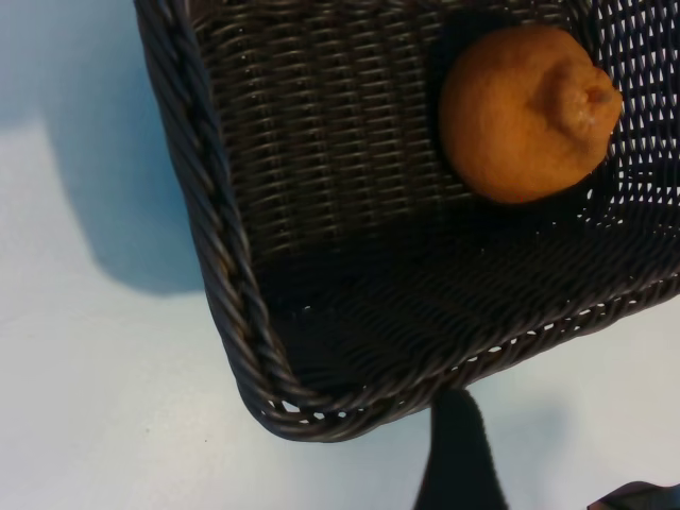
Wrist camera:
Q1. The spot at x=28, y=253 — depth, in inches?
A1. 4.6 in

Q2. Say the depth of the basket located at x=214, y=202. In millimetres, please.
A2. 98 mm

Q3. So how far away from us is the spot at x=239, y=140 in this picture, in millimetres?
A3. 133 mm

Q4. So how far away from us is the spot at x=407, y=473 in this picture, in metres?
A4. 0.180 m

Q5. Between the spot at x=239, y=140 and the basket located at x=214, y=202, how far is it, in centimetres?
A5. 3.8 cm

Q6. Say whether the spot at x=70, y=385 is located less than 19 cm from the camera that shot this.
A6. yes

